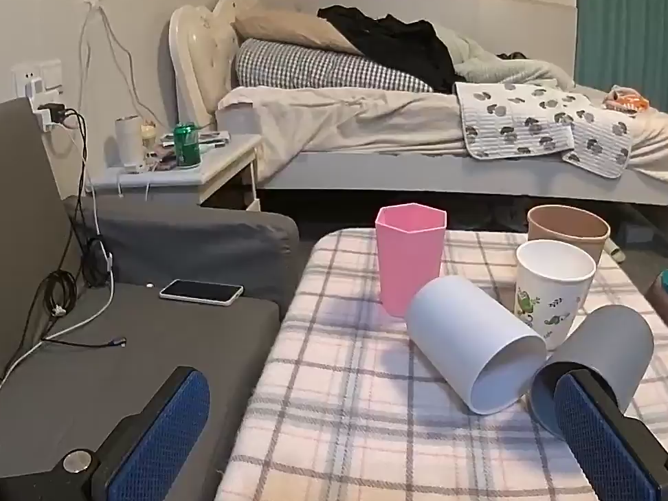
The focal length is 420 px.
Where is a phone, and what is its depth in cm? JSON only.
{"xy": [202, 291], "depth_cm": 78.4}
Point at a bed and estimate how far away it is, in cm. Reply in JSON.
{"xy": [431, 117], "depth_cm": 141.8}
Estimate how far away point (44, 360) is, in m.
0.559
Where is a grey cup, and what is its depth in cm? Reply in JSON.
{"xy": [599, 363], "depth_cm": 23.8}
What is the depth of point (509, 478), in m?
0.238
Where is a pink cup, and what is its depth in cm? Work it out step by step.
Position in the image: (408, 255)
Edges: (378, 261), (441, 261)
Apparent size = 441 - 378 = 63 px
Actual size ≈ 5.7 cm
Distance from the camera = focal length * actual size / apparent size = 420 * 5.7 / 63 = 38.0 cm
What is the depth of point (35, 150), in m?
0.643
